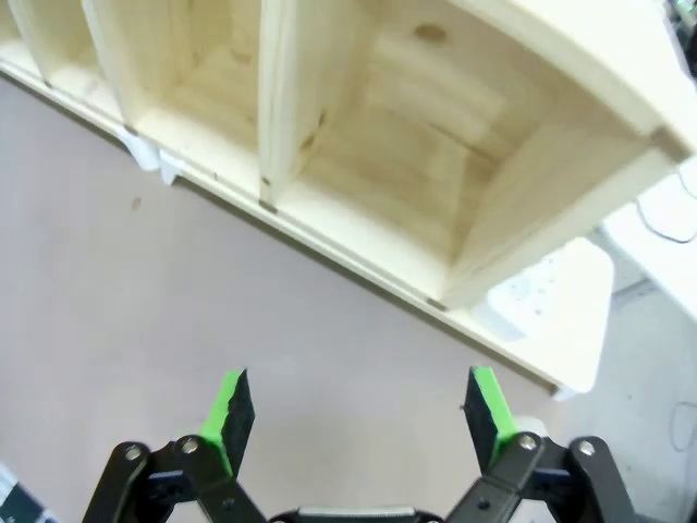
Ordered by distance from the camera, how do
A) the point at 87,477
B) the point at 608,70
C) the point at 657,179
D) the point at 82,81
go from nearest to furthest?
the point at 608,70
the point at 657,179
the point at 87,477
the point at 82,81

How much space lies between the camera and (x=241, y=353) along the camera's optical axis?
0.382 m

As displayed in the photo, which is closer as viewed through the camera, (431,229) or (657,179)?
(657,179)

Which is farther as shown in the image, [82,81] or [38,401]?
[82,81]

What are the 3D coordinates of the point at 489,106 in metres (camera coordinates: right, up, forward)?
(0.143, 0.167, 0.361)

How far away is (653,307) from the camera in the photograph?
1.702 meters

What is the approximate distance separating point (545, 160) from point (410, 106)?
189mm

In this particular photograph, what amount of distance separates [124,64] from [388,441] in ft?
1.500

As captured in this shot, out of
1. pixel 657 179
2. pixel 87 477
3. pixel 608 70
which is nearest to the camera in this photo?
pixel 608 70

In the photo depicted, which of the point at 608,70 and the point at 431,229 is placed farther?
the point at 431,229

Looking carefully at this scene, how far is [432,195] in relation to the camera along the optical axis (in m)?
0.404

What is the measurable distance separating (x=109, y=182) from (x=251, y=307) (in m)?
0.240

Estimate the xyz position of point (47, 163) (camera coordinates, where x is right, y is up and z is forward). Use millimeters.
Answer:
(-402, 142, 400)

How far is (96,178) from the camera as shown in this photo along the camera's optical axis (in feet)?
1.341

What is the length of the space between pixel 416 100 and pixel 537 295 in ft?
0.798

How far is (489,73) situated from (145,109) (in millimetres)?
357

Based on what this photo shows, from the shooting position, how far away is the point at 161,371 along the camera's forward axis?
0.359 meters

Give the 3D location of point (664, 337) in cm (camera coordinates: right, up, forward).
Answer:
(175.2, -37.1, 165.8)

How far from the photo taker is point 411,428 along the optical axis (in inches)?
15.36

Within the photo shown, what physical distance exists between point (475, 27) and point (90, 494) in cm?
58.5

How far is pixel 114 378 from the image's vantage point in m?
0.345

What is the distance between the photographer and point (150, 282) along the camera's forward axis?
1.263ft

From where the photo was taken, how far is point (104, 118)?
0.374 m
